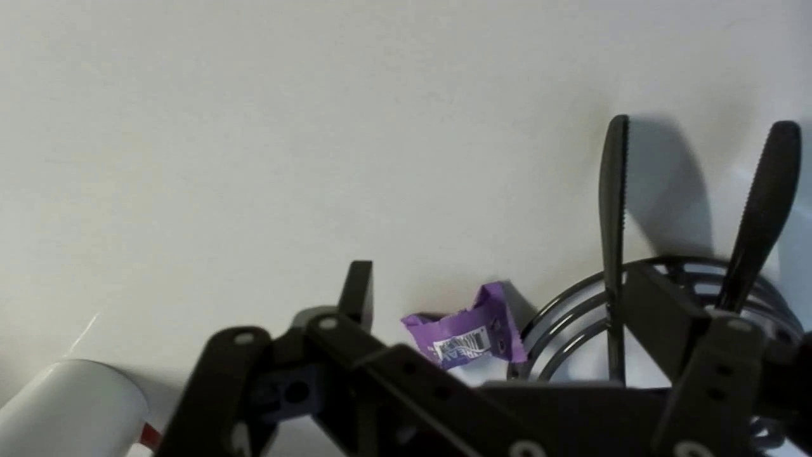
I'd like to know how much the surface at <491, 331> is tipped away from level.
40°
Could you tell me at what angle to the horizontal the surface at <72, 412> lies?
89°
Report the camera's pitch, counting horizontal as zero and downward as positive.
61°
